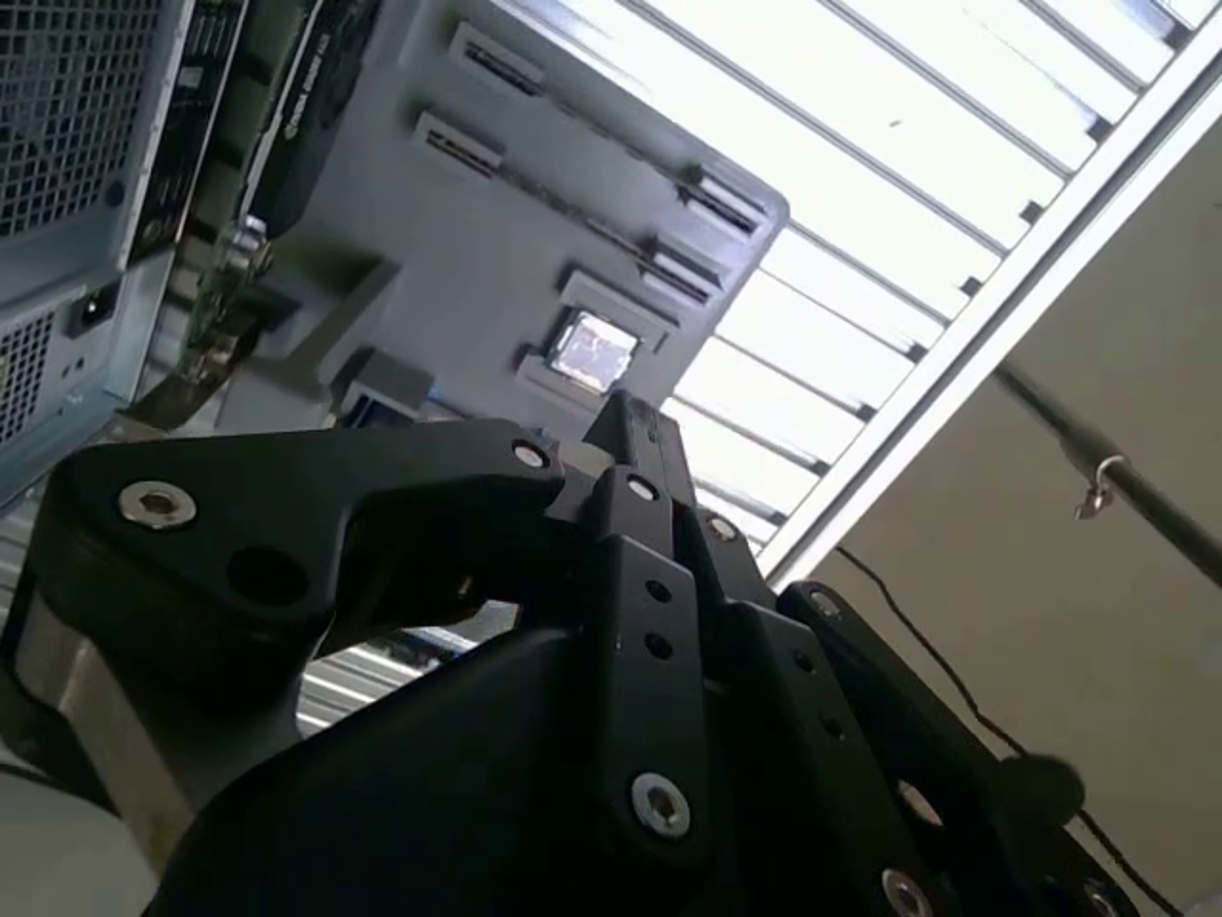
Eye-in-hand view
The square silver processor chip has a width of 35 mm.
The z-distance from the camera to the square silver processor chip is 359 mm.
